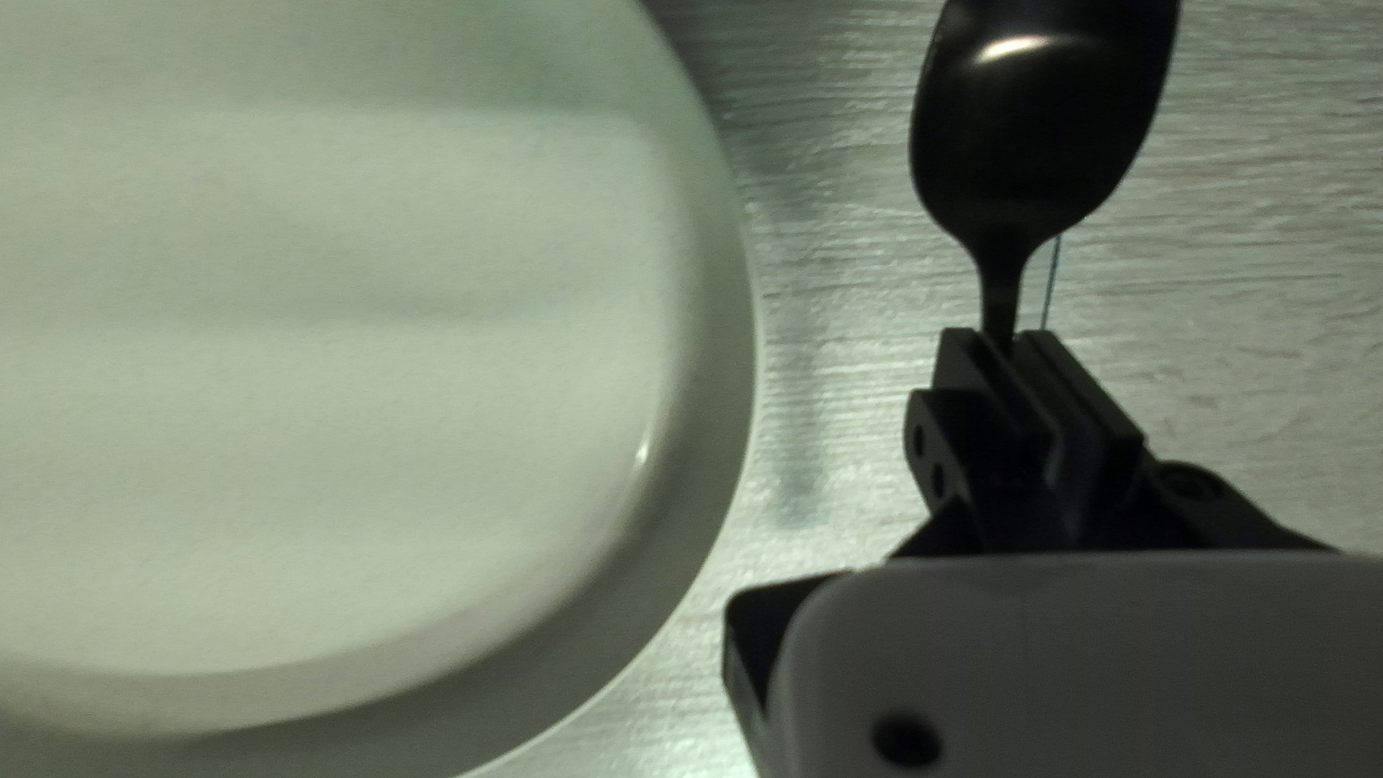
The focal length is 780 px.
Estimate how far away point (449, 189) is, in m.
0.18
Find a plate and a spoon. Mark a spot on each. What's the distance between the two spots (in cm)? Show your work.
Plate: at (377, 309), depth ≈ 18.8 cm
Spoon: at (1044, 68), depth ≈ 13.2 cm
Offset across the image ≈ 14.1 cm
Depth offset = 18.8 - 13.2 = 5.6 cm
Straight-line distance = √(offset across the image² + depth offset²) = √(14.1² + 5.6²) = 15.2 cm
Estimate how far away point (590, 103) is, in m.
0.18
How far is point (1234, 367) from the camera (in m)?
0.25
